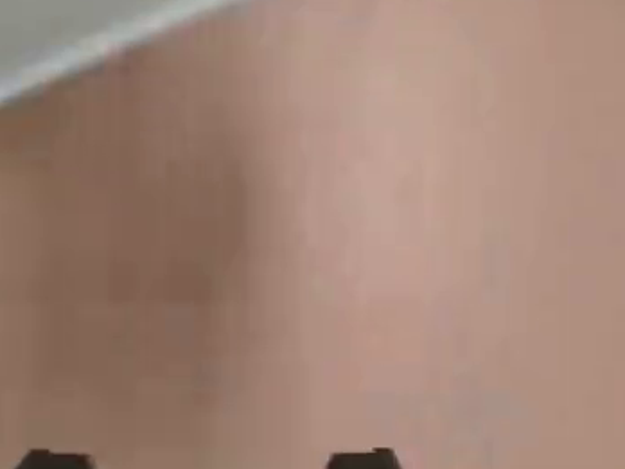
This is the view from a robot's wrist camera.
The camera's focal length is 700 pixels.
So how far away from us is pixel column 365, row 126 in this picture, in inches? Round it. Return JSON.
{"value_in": 16}
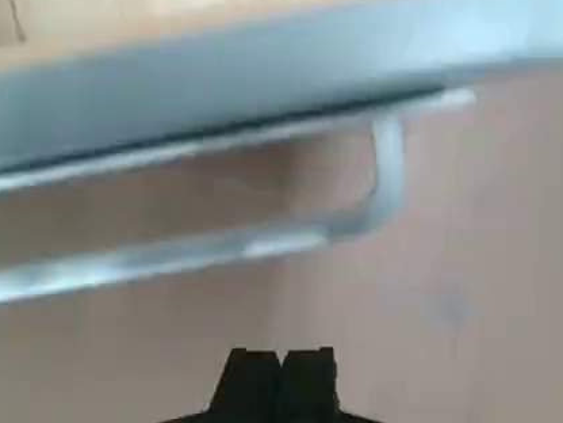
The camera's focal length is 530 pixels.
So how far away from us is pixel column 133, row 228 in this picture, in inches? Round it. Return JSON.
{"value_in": 16}
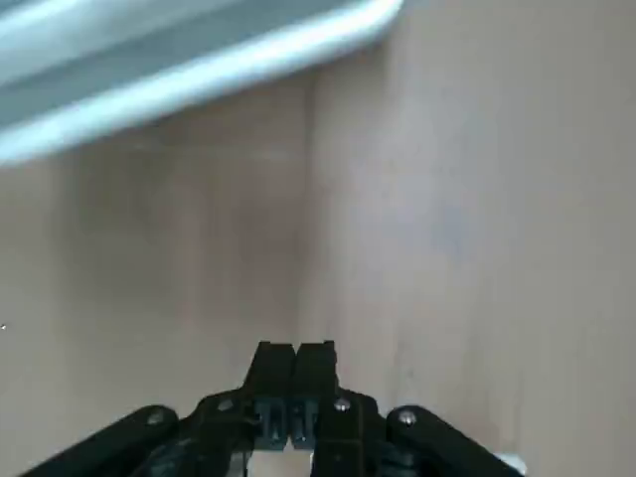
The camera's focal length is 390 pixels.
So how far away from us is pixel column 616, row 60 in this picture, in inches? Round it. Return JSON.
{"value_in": 14}
